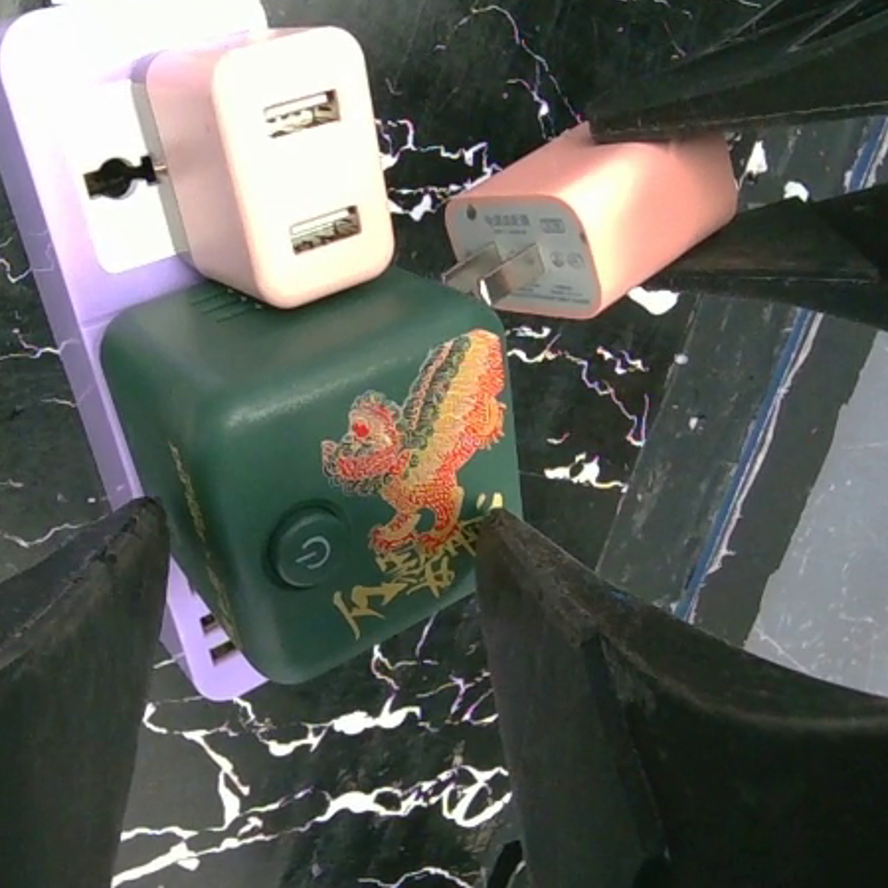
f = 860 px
Input: Along the image's horizontal, which way should someone push the green adapter at x=319, y=418 to move it toward the plug at x=594, y=210, right or left?
Output: right
Input: If the photo were a map with north at the top, would the plug at x=594, y=210 be north of the green adapter at x=319, y=418?
Output: yes
Input: If you covered the half of the photo that doesn't show the plug at x=594, y=210, which half would stay visible, right or left?
Output: right
Input: A box must be placed so both the purple power strip at x=52, y=58 and the green adapter at x=319, y=418 are to its left in the image. Which one should it sit just beside, the green adapter at x=319, y=418 or the purple power strip at x=52, y=58?
Output: the green adapter
